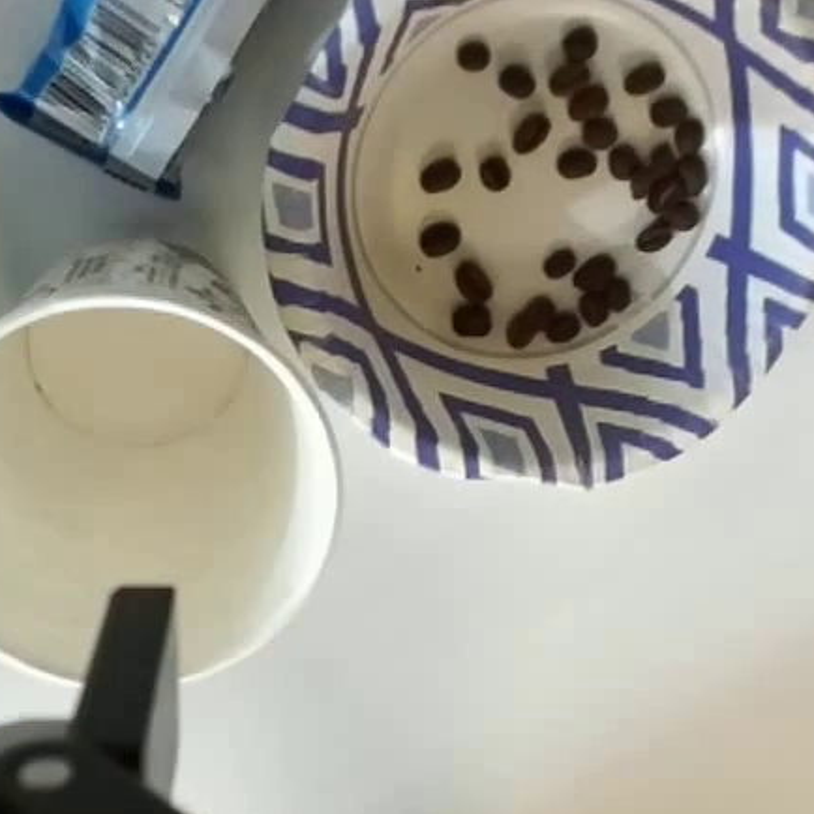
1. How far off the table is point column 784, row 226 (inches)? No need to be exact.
1
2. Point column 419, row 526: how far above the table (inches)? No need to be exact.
0
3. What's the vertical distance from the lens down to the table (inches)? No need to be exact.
14
